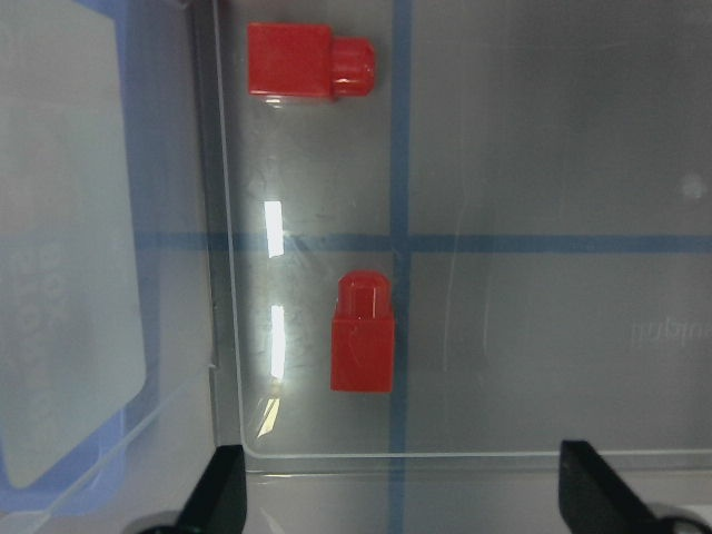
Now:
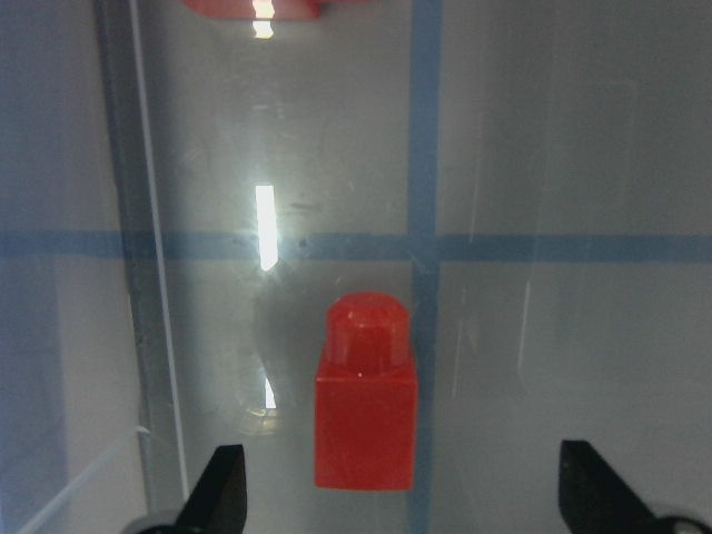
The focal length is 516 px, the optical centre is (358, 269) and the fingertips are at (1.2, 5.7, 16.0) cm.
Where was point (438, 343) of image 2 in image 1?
[411, 306]
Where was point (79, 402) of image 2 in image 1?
[172, 346]
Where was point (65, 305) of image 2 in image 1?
[168, 280]
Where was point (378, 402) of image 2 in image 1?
[371, 335]
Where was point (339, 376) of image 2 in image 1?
[347, 319]
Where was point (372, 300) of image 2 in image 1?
[368, 274]
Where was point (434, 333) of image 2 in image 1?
[408, 299]
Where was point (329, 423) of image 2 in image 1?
[341, 348]
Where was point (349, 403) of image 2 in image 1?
[353, 335]
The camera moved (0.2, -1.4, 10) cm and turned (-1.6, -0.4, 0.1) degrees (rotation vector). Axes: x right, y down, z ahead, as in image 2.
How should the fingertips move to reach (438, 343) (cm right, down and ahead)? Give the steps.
Same point in image 1: (411, 306)
Lens distortion: small
With the camera's turn undone = (411, 306) rotated by (1.6, 0.4, -0.1) degrees = (415, 291)
Parallax in y = 291 - 343 = -52 px
Pixels from centre = 291 - 269 = 22 px
Depth = (focal length * move down - pixels from centre * move ahead) / parallax = (516 * (-1.4) - 22 * 10) / (-52) = (-722.4 - 220) / (-52) = -942.4 / (-52) = 18.1 cm
Right of the camera = (x - centre x) * depth / focal length = (438 - 358) * 18.1 / 516 = 2.8 cm
Down from the camera = (y - centre y) * depth / focal length = (343 - 269) * 18.1 / 516 = 2.6 cm
From the fingertips = (right, down, depth) - fingertips = (2.8, 2.6, 18.1) - (1.2, 5.7, 16.0) = (1.6, -3.1, 2.1) cm
Between the fingers? no
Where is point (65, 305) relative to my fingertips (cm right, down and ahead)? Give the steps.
Same point in image 1: (168, 280)
Lens distortion: small
With the camera's turn undone = (168, 280) rotated by (1.6, 0.4, -0.1) degrees = (172, 266)
Parallax in x = 172 - 65 = 107 px
Pixels from centre = 172 - 358 = -186 px
Depth = (focal length * move right - pixels from centre * move ahead) / parallax = (516 * 0.2 - (-186) * 10) / 107 = (103.2 - (-1860)) / 107 = 1963.2 / 107 = 18.3 cm
Right of the camera = (x - centre x) * depth / focal length = (65 - 358) * 18.3 / 516 = -10.4 cm
Down from the camera = (y - centre y) * depth / focal length = (305 - 269) * 18.3 / 516 = 1.3 cm
From the fingertips = (right, down, depth) - fingertips = (-10.4, 1.3, 18.3) - (1.2, 5.7, 16.0) = (-11.6, -4.4, 2.3) cm
Between the fingers? no
